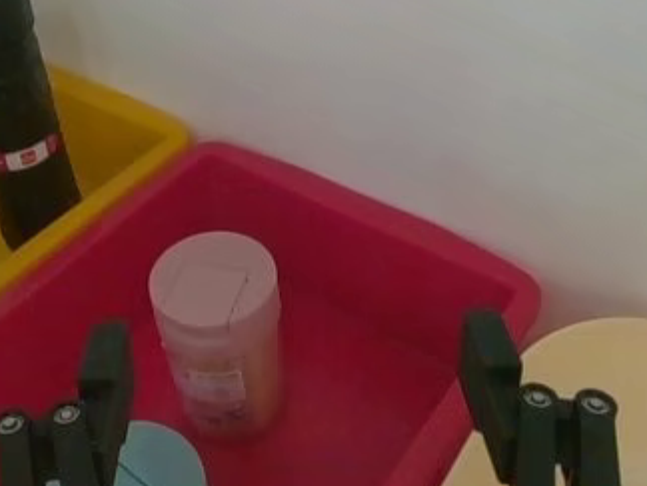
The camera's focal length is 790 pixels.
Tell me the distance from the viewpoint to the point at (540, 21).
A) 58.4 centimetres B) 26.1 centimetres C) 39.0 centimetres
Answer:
B) 26.1 centimetres
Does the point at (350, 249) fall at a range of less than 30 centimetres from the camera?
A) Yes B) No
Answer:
B) No
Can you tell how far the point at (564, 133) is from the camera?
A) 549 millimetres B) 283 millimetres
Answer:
B) 283 millimetres
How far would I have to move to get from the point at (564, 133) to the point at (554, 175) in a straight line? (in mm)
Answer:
19 millimetres
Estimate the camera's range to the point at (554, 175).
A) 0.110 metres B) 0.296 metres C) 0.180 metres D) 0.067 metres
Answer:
B) 0.296 metres
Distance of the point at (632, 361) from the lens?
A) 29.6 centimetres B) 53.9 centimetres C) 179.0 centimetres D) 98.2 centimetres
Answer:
A) 29.6 centimetres
